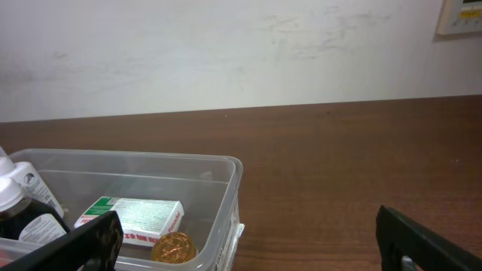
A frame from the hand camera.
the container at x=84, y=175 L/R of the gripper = left
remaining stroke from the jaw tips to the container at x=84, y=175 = 8.1 inches
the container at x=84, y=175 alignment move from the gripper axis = left by 8.4 inches; down by 4.7 inches
